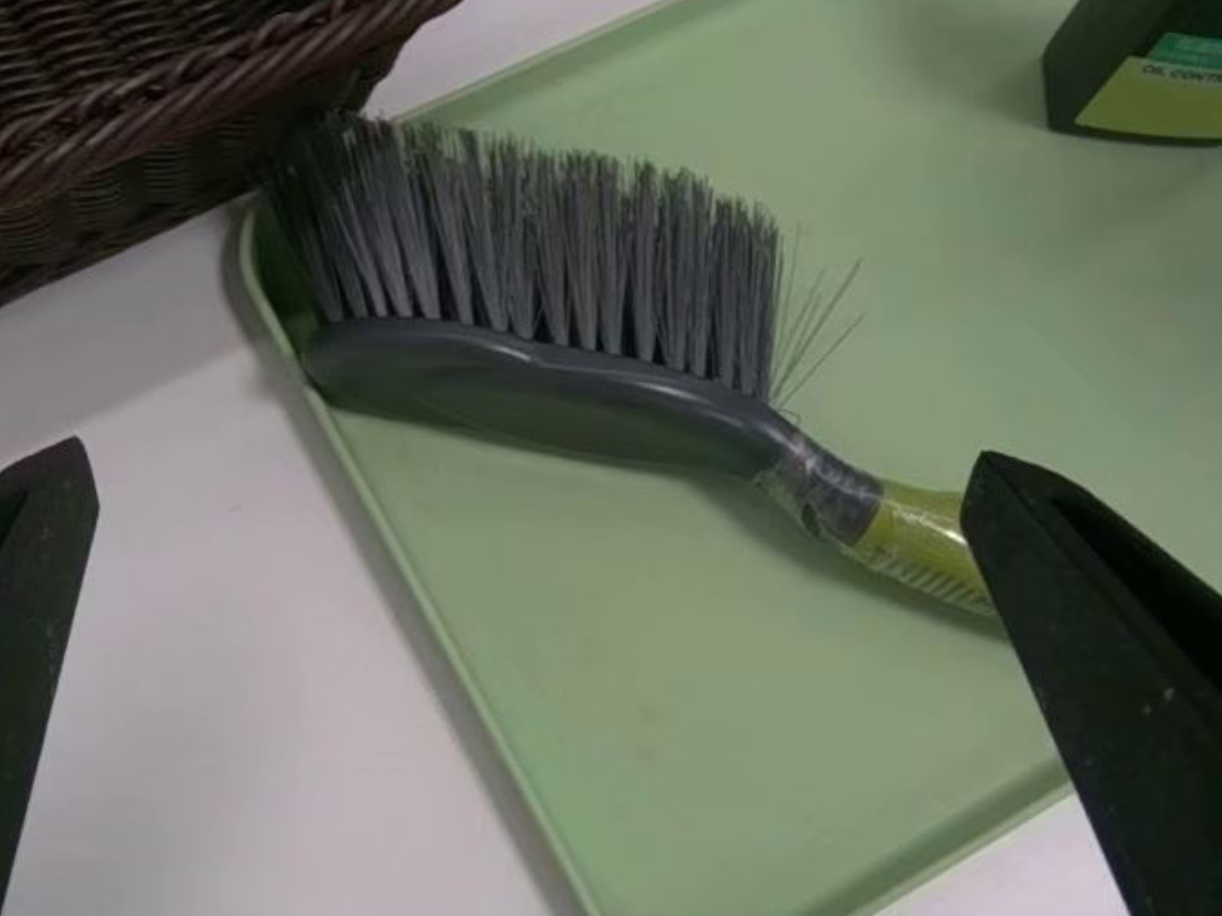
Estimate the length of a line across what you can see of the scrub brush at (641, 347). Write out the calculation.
Real size ≈ 8.1 cm
Edge pixels: (606, 457), (697, 176)
Size in the image = √((697 − 606)² + (457 − 176)²) = 295 px
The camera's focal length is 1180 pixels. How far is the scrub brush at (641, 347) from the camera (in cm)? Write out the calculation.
Depth = focal length × real size / size in the image = 1180 × 8.1 / 295 = 32.4 cm
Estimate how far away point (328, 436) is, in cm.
34.9
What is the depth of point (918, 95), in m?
0.384
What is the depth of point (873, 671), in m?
0.325
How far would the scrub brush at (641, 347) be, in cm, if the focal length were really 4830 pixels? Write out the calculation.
Depth = focal length × real size / size in the image = 4830 × 8.1 / 295 = 132.6 cm
